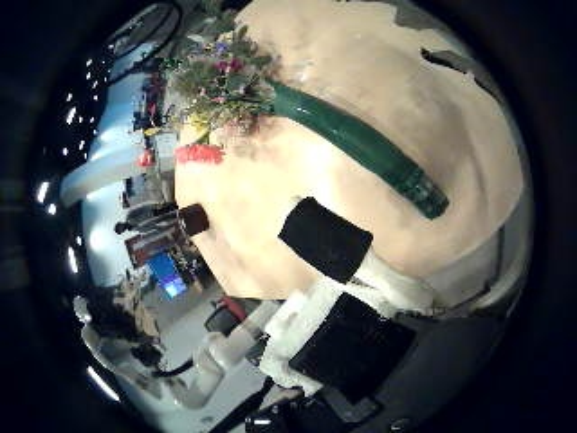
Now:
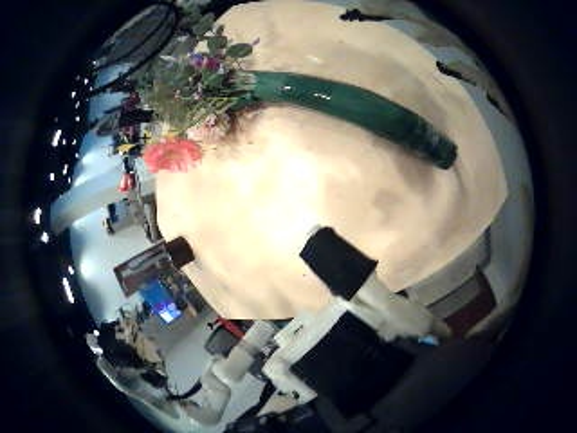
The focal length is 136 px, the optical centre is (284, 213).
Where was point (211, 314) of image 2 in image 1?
[217, 292]
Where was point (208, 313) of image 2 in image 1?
[214, 290]
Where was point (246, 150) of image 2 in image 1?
hidden
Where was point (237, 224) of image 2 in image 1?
[266, 181]
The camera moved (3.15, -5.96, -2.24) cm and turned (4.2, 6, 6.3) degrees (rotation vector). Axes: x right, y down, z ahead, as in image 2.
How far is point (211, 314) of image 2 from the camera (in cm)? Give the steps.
Same point in image 1: (217, 292)
Lens distortion: too large to triangulate
Depth ≈ 201.8 cm
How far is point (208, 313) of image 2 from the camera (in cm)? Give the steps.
Same point in image 1: (214, 290)
Lens distortion: too large to triangulate
Depth ≈ 201.8 cm
